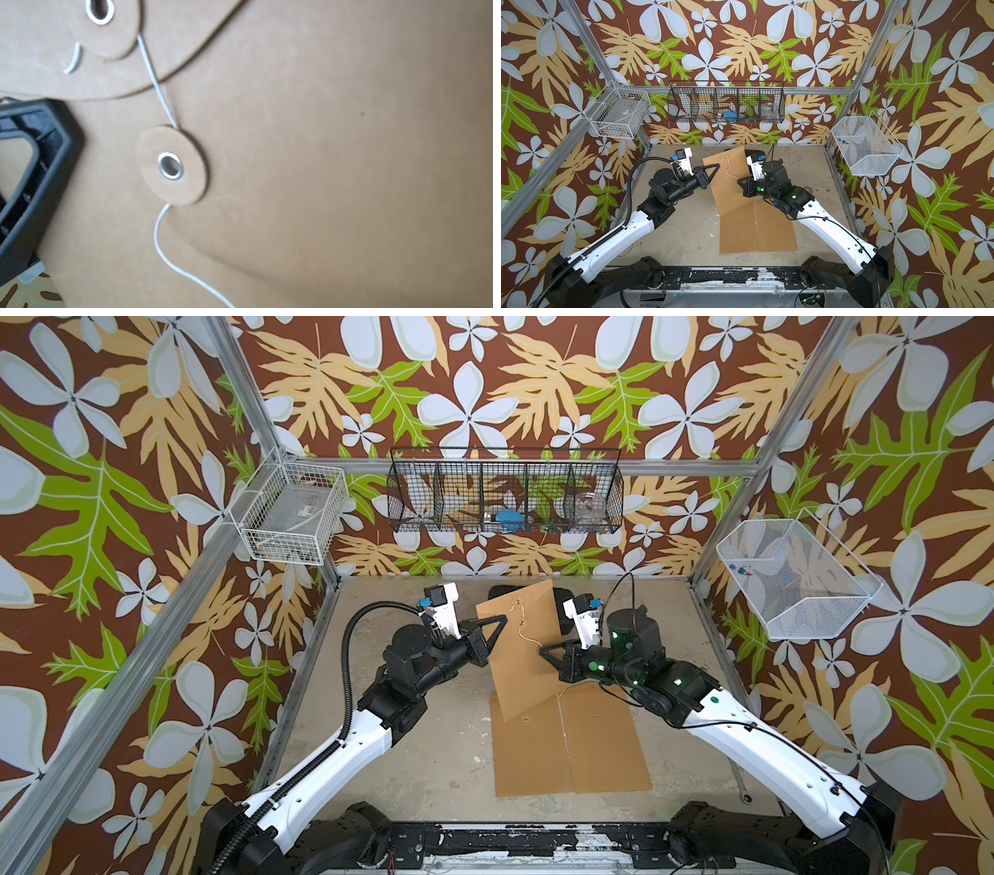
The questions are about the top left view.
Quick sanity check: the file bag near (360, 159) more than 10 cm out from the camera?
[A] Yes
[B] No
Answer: B
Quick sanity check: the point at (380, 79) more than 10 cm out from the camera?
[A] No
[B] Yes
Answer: A
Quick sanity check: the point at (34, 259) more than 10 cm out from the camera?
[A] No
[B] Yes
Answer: B
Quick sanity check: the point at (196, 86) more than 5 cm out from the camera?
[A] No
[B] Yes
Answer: B
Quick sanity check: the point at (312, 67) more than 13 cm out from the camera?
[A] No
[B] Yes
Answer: A
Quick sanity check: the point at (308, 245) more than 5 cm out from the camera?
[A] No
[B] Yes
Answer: B
